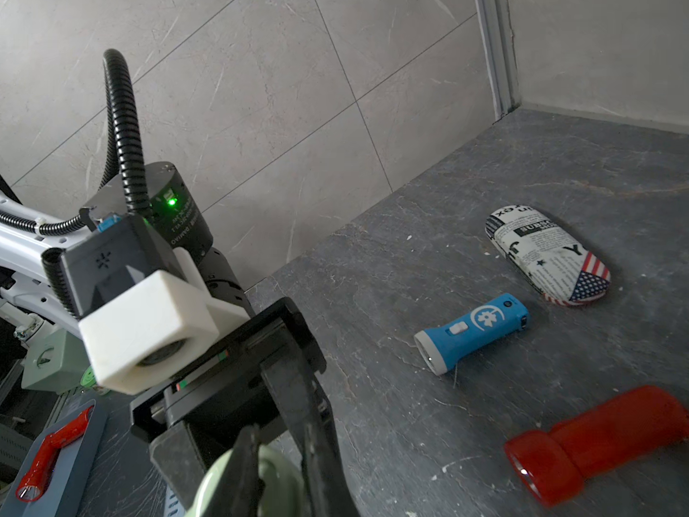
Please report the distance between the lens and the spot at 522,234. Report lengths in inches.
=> About 17.1 in from the camera.
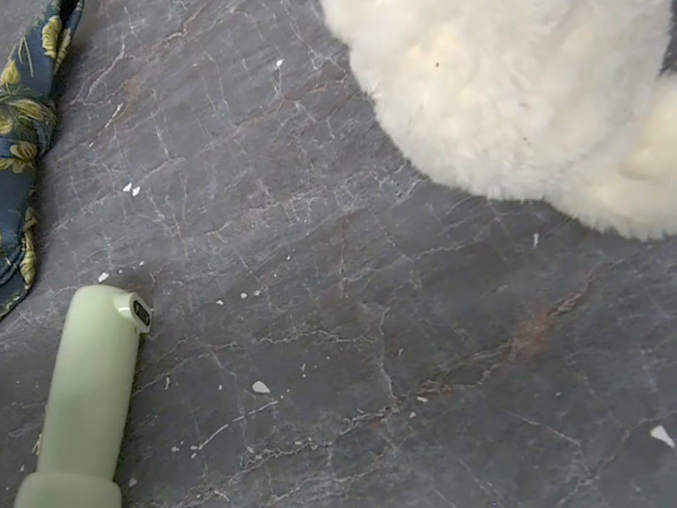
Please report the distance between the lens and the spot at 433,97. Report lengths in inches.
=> About 7.7 in from the camera.
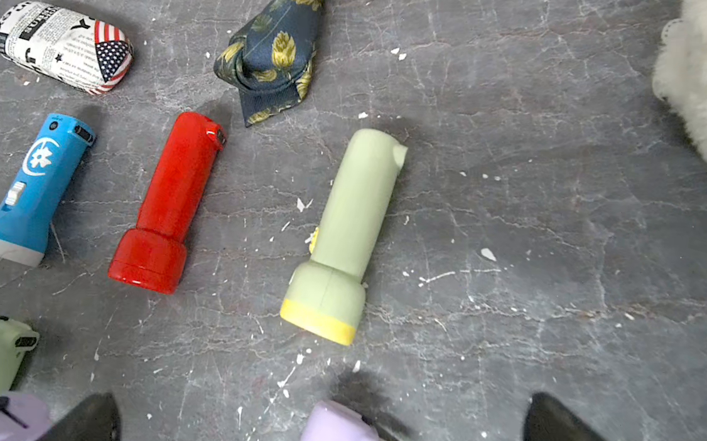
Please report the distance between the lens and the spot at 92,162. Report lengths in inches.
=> About 13.5 in from the camera.
